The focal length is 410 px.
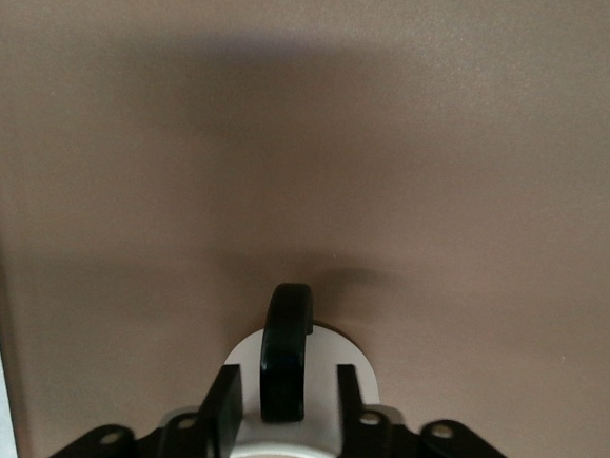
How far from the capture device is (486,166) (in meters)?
0.18

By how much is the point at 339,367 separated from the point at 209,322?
3.80 inches

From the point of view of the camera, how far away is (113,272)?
0.715 feet

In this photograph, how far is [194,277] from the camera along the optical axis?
8.44 inches

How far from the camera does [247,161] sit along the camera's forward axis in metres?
0.19

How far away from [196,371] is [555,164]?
21.6cm

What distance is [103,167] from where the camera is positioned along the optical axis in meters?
0.20

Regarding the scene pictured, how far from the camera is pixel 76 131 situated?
0.632ft

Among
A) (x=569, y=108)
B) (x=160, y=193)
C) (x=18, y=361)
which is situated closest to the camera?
(x=569, y=108)

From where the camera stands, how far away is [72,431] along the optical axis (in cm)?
26.1

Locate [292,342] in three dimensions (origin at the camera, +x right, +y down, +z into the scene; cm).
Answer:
(-0.4, 4.1, 14.6)

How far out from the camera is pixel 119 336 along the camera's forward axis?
23.2 centimetres

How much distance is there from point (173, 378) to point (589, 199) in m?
0.24

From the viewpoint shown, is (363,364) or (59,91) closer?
(59,91)

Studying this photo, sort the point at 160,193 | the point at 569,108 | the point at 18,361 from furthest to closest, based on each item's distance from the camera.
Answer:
1. the point at 18,361
2. the point at 160,193
3. the point at 569,108

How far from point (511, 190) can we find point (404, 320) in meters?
0.08

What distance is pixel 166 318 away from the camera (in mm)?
225

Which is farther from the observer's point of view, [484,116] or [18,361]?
[18,361]

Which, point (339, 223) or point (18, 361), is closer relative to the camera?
point (339, 223)

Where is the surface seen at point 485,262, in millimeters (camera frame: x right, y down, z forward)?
(89, 16, 198)

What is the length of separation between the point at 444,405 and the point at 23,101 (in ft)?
0.88

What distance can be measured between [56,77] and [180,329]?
0.14m

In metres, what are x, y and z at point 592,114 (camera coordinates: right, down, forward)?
(0.123, -0.049, 0.170)
